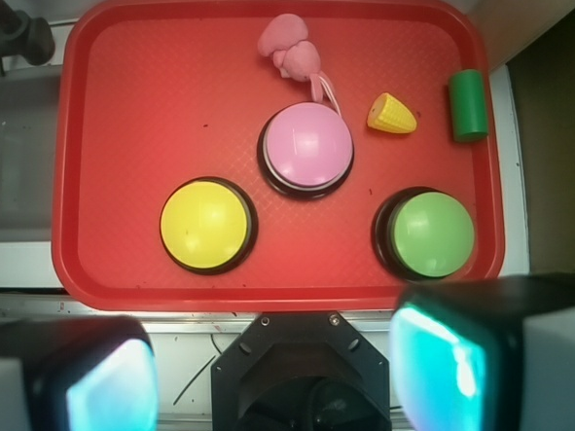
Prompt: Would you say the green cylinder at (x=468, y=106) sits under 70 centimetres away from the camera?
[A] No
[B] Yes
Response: B

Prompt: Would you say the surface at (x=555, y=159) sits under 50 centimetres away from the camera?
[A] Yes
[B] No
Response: A

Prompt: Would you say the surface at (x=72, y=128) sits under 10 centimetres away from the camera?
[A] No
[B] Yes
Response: A

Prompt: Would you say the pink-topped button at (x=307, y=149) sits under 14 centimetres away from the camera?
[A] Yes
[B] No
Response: B

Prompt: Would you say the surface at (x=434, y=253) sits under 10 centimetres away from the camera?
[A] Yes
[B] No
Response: B

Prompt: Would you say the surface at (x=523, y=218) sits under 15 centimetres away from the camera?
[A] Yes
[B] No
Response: B

